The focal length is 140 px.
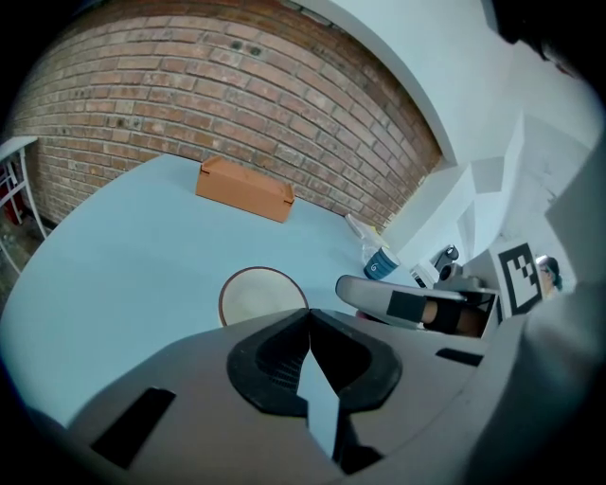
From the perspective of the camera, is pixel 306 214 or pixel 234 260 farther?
pixel 306 214

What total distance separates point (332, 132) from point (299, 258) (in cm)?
49.6

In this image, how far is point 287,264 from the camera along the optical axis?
29.0cm

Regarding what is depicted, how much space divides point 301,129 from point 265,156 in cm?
16.7

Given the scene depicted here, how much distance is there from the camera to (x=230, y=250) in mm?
242

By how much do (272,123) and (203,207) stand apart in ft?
1.24

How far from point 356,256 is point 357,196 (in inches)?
14.38

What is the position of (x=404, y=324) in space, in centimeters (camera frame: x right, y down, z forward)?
(7.5, 6.3, 8.6)

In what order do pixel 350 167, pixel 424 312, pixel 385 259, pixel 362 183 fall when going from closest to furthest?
pixel 424 312 → pixel 385 259 → pixel 350 167 → pixel 362 183

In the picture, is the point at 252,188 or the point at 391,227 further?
the point at 391,227

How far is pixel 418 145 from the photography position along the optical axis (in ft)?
1.81

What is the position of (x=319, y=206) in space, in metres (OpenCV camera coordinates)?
(0.069, -0.161, 0.677)

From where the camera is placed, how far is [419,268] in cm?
100.8

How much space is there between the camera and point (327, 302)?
265mm

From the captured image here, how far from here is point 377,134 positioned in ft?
1.63

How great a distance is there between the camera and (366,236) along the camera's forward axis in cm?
66.3

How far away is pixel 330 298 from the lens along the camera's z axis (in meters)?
0.28

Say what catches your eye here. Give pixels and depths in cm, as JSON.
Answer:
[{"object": "orange box", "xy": [244, 190], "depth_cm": 31.4}]
